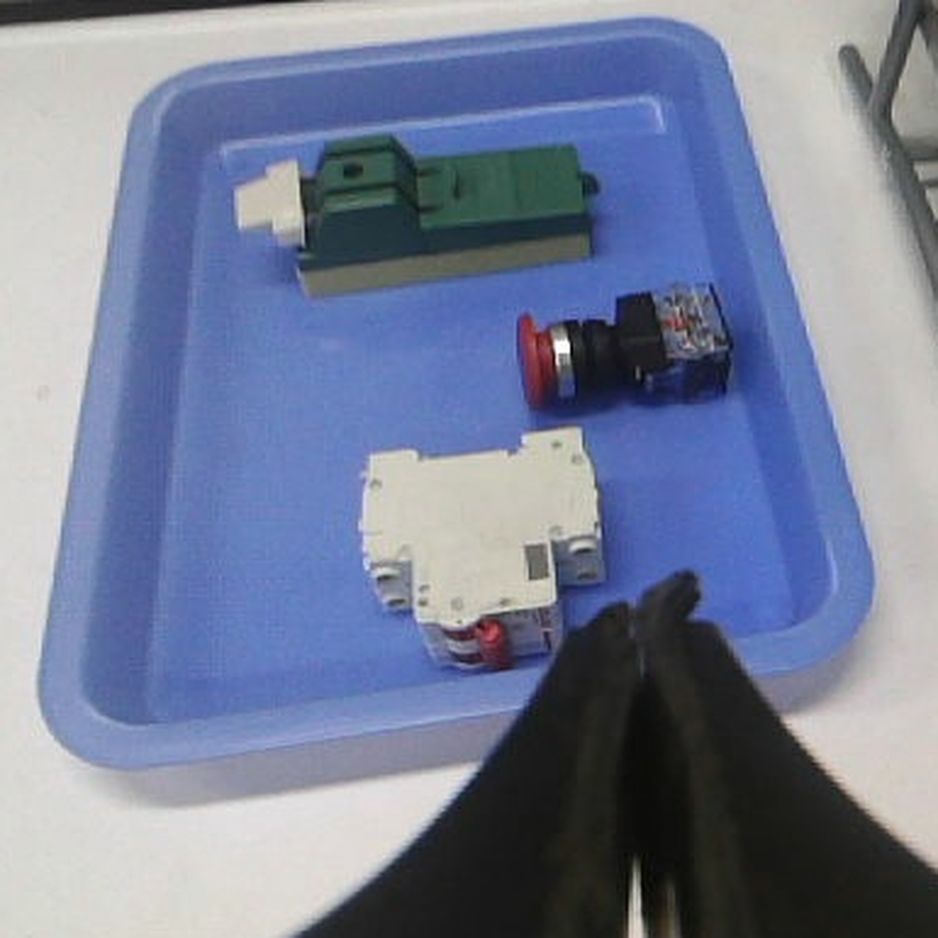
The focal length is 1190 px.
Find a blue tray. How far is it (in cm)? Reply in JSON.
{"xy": [215, 627], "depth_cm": 40.5}
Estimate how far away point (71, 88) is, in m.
0.575
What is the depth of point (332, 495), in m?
0.434
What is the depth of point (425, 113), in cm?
54.7
